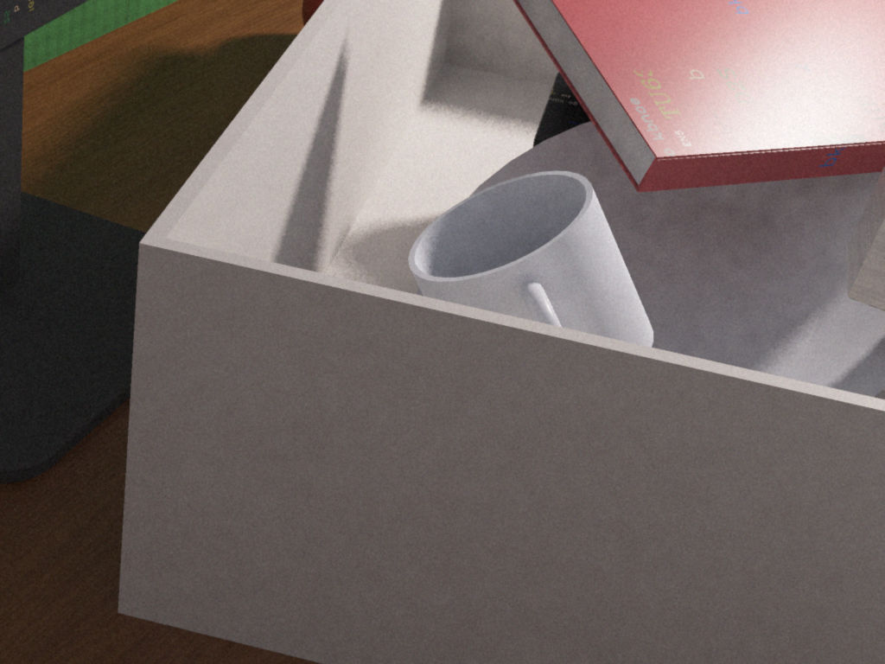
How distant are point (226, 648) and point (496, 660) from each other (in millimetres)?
108

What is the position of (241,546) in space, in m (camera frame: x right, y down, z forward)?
(-0.077, 0.083, 0.739)

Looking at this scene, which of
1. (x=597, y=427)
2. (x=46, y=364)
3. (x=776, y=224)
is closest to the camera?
(x=597, y=427)

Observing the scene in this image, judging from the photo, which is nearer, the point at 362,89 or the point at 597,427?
the point at 597,427

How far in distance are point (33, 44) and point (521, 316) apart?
0.496 meters

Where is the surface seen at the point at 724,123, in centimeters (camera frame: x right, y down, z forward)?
(13.1, -9.7, 89.3)

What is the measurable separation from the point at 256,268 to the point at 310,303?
2.3cm

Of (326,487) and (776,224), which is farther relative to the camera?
(776,224)

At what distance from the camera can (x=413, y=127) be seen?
118.0 centimetres

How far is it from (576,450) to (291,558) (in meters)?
0.126

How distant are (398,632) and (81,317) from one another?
0.275 metres

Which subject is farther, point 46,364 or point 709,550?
point 46,364

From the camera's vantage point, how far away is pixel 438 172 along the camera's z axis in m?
1.132

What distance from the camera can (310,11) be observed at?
1.219m

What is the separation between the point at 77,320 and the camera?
0.930 meters

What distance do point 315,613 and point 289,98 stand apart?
0.229 meters

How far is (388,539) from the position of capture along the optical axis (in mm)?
723

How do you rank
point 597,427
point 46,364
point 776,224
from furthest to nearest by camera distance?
point 776,224
point 46,364
point 597,427

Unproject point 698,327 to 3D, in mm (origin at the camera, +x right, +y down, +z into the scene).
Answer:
(125, -2, 942)

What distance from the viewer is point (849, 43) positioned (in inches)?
38.58

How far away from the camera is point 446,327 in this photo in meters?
0.672

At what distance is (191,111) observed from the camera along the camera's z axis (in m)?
1.165

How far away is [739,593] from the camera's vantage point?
70.1cm
